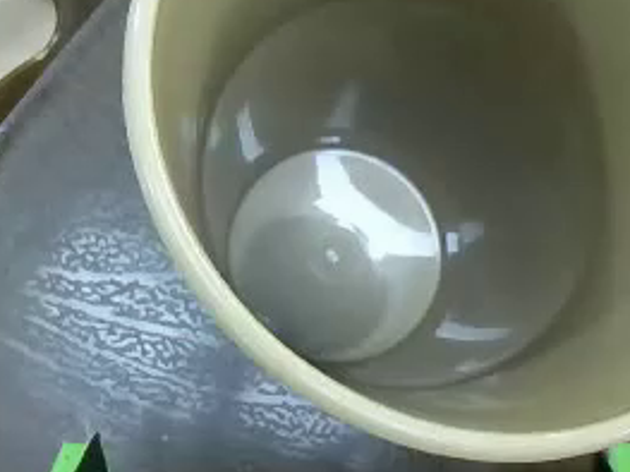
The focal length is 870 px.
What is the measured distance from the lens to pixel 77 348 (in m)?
0.24

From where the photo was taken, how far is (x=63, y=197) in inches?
9.75

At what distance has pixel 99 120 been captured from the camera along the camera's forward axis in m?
0.25

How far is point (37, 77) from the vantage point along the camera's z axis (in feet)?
0.83

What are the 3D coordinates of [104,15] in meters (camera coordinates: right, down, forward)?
(-0.065, -0.068, 0.259)

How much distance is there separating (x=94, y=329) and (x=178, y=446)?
0.04 metres

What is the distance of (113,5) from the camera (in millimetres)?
260

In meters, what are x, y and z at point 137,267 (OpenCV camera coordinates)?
(-0.051, 0.009, 0.247)

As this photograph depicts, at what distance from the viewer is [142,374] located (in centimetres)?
24.3

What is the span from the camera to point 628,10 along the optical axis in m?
0.13

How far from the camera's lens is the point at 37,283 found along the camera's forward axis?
0.797 feet

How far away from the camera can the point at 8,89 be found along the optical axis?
0.25m

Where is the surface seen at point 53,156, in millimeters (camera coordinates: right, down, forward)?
(-77, -23, 249)
